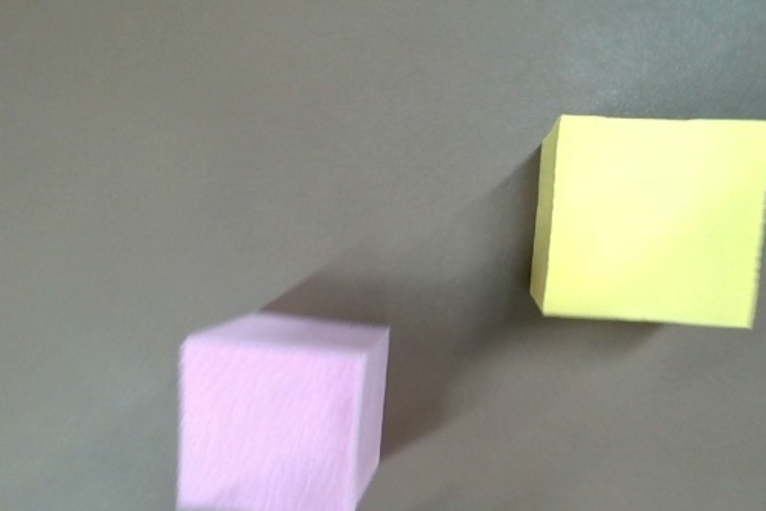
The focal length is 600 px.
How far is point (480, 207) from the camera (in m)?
0.242
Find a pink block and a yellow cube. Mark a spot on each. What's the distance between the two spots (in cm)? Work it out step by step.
Pink block: pixel (282, 391), depth: about 19.0 cm
Yellow cube: pixel (651, 211), depth: about 18.0 cm
Difference in the image plane: about 12.7 cm
Depth difference = 19.0 - 18.0 = 1.0 cm
Straight-line distance = sqrt(difference in the image plane^2 + depth difference^2) = sqrt(12.7^2 + 1.0^2) = 12.7 cm
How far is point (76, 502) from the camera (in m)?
0.280
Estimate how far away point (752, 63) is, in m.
0.224
